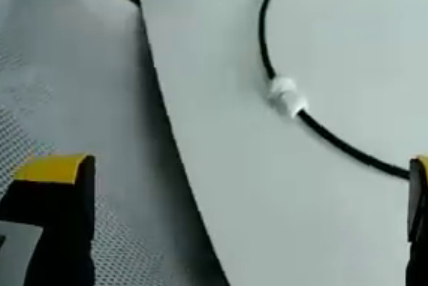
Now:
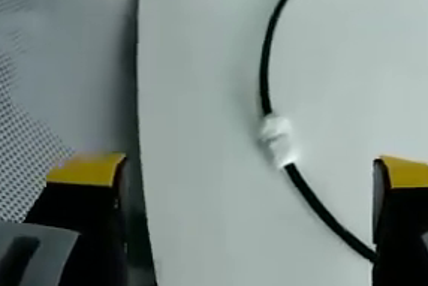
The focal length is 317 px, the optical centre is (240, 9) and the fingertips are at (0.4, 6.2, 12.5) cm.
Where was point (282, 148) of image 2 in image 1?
[291, 100]
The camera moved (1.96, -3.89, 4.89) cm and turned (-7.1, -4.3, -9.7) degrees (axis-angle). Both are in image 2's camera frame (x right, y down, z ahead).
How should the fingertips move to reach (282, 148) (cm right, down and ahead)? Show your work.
Same point in image 1: (291, 100)
Lens distortion: too large to triangulate
Depth ≈ 18.1 cm
Right of the camera ≈ 2.6 cm
Down from the camera ≈ 8.6 cm
From the fingertips = (right, down, depth) − fingertips = (2.6, 8.6, 18.1) − (0.4, 6.2, 12.5) = (2.2, 2.4, 5.6) cm
Between the fingers? no
